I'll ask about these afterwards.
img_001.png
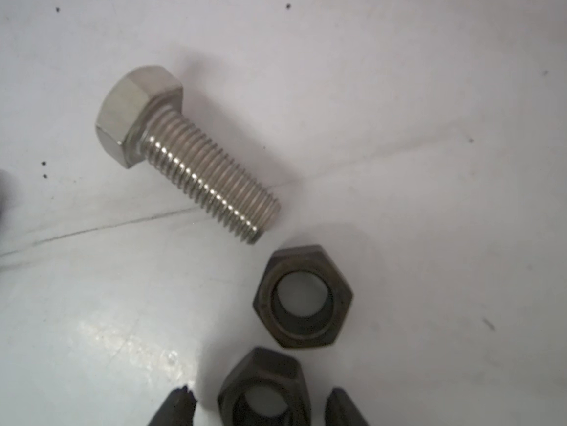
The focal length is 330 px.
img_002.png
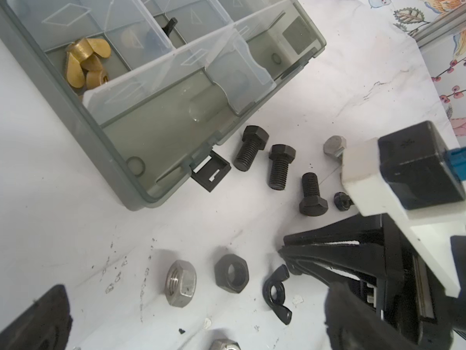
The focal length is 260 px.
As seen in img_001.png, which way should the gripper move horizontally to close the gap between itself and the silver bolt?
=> left
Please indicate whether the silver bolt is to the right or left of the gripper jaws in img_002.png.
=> right
